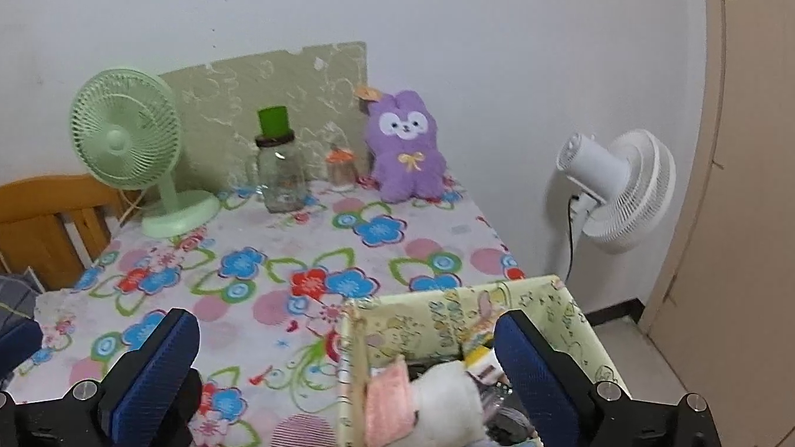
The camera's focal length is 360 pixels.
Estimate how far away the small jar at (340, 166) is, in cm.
73.7
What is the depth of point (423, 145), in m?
0.64
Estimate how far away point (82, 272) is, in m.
0.85
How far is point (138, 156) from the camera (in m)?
0.51
